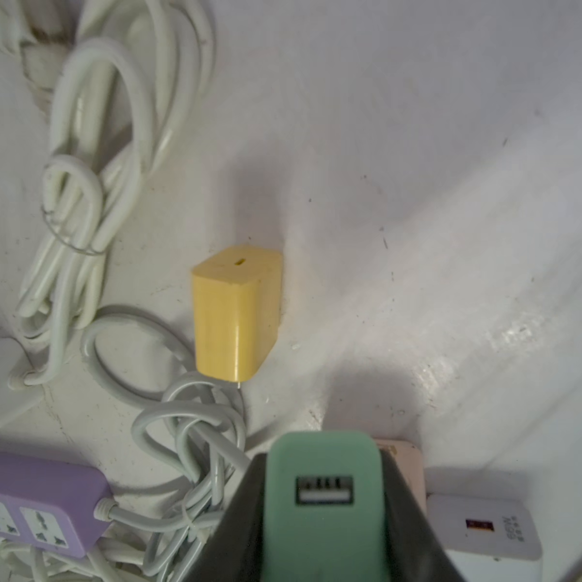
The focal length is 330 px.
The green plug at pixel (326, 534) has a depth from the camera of 7.1 centimeters.
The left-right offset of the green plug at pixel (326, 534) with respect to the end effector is 0.1 centimeters to the right.
